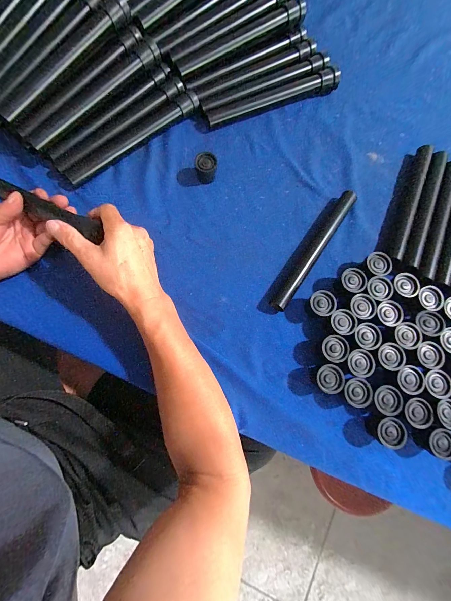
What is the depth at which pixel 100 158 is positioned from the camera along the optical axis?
39.7 centimetres

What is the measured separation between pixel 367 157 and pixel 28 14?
0.57 m

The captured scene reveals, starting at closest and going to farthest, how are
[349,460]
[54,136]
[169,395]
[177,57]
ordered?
[169,395], [349,460], [54,136], [177,57]

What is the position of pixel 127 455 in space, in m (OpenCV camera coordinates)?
(-0.155, 0.244, 0.400)

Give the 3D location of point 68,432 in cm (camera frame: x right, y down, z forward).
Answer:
(-24.2, 20.3, 39.1)

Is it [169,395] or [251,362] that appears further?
[251,362]

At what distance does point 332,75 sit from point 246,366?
514 mm

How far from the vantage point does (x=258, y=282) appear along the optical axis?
15.13 inches

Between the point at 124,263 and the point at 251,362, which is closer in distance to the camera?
the point at 124,263

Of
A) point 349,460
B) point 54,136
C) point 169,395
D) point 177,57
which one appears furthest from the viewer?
point 177,57

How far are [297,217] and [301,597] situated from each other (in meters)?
1.20

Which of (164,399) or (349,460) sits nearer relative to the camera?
(164,399)

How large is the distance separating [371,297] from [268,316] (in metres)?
0.14

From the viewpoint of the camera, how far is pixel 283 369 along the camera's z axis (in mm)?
353

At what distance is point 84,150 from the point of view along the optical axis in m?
0.40

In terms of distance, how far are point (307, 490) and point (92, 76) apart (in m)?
1.25

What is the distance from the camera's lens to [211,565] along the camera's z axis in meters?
0.19

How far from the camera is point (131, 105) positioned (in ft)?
1.36

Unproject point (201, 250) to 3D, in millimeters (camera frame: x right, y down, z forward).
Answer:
(-37, -78, 397)

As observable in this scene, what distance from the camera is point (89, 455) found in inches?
15.20

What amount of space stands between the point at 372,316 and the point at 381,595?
1.12 m

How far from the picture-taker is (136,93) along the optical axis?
418 mm

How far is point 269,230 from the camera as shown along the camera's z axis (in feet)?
1.33
